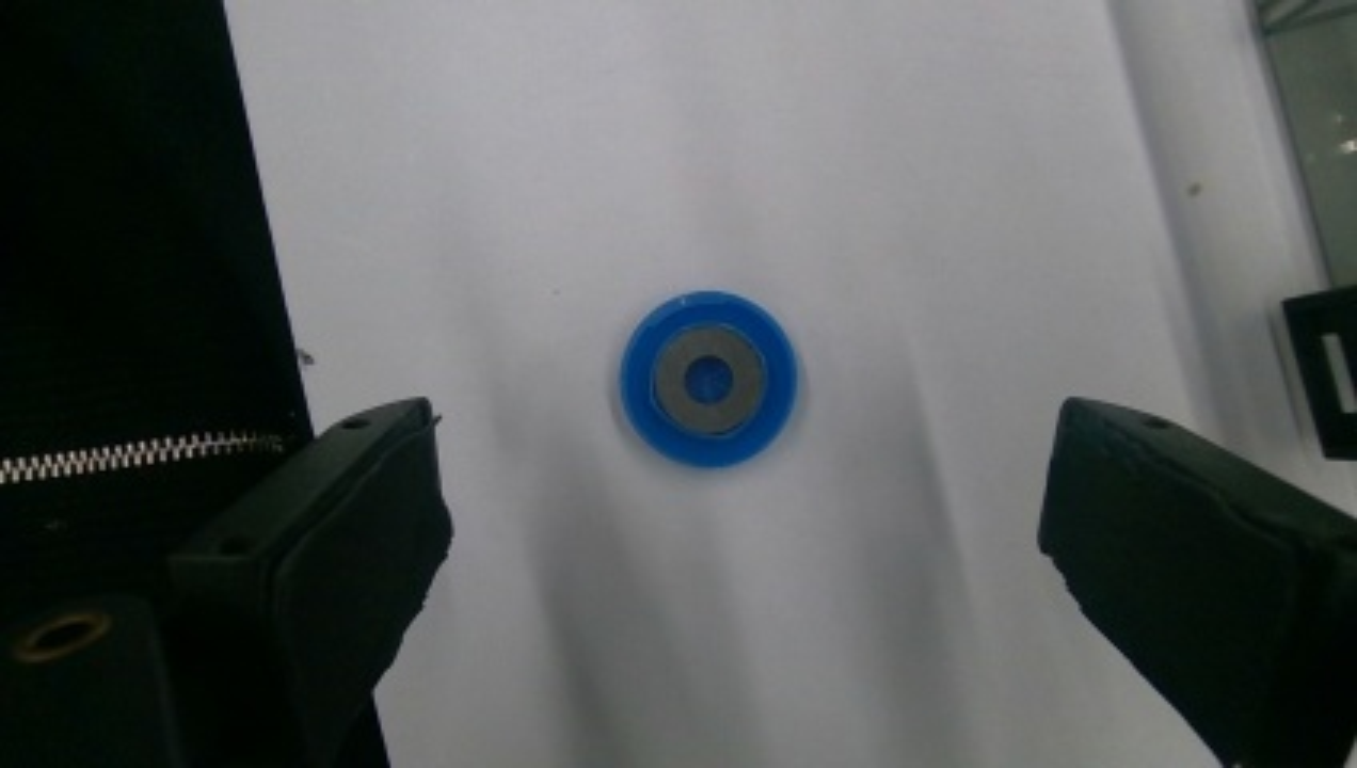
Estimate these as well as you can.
Quick check: is the blue disc at [708, 360] less than 6 centimeters wide? Return JSON. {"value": true}
quick one: does the zipper at [158, 452] move right or left to get to the blue disc at [708, 360]? Return JSON. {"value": "right"}
